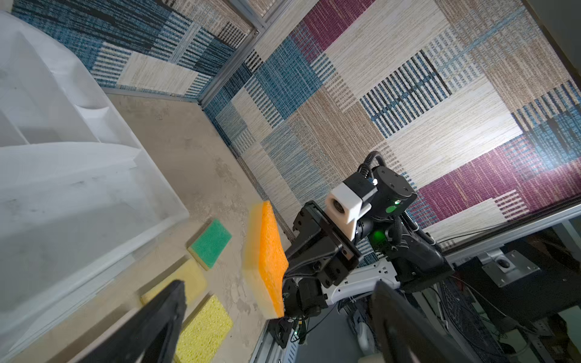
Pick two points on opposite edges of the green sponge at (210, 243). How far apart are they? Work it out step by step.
Actual size ≈ 6.7 cm
Edges: (201, 235), (220, 253)
Size in the image = √((220 − 201)² + (253 − 235)²) = 26 px
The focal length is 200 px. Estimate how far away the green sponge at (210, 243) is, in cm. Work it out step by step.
Depth = focal length × actual size ÷ size in the image = 200 × 6.7 ÷ 26 = 51.5 cm
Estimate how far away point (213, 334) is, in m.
0.413
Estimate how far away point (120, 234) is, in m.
0.206
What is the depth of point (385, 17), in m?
0.631
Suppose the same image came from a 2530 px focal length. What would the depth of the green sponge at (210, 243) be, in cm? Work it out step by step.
Depth = focal length × actual size ÷ size in the image = 2530 × 6.7 ÷ 26 = 652.0 cm
